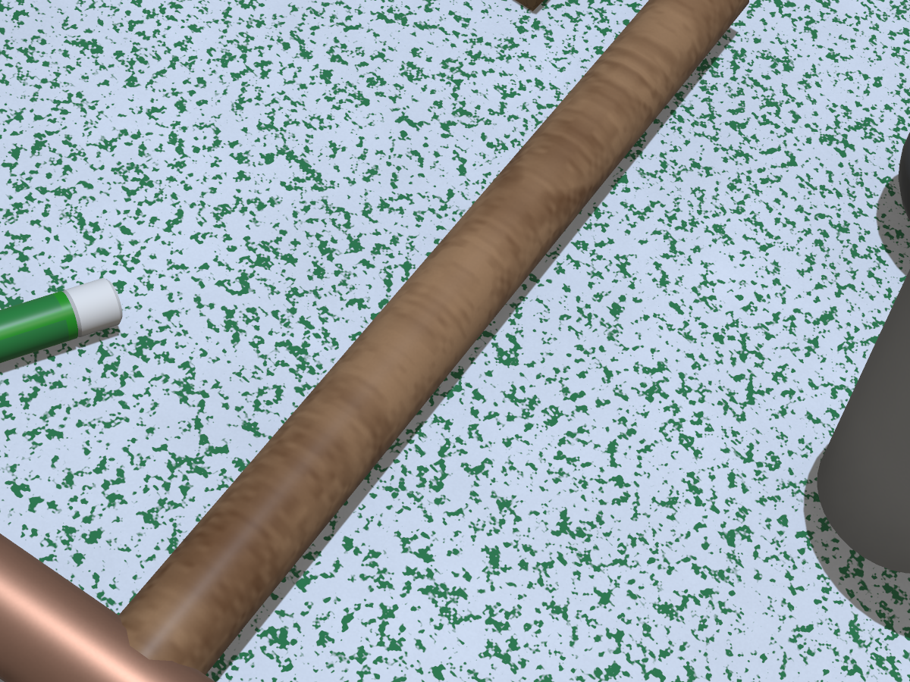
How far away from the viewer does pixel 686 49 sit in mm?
586

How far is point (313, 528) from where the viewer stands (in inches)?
18.79

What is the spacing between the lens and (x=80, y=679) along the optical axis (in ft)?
1.44

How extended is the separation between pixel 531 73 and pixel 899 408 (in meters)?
0.18

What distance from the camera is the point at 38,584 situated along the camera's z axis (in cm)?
44.7

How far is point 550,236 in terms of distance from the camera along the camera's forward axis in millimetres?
542

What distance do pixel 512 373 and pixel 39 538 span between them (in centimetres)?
13.5

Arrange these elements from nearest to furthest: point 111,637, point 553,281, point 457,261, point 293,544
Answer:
1. point 111,637
2. point 293,544
3. point 457,261
4. point 553,281

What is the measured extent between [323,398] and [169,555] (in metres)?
0.05

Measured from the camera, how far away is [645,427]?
534 millimetres

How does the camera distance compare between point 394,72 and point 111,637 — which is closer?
point 111,637

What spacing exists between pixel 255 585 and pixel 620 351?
0.14 metres

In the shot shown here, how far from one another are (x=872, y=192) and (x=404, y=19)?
15.2 cm

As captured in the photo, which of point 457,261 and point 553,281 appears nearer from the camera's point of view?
point 457,261

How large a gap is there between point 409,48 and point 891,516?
0.21m

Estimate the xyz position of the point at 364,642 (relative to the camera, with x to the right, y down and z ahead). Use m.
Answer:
(-0.022, 0.074, 0.483)

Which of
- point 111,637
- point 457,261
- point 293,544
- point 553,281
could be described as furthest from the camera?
point 553,281

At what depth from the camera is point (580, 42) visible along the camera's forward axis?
61.1 centimetres

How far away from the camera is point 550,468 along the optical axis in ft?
1.71

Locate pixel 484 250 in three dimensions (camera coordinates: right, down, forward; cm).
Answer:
(0.8, -2.4, 52.5)

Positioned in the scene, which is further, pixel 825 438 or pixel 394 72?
pixel 394 72

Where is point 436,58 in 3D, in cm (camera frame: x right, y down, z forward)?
(-0.6, -8.6, 59.6)

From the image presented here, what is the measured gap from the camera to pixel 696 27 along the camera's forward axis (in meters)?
0.59
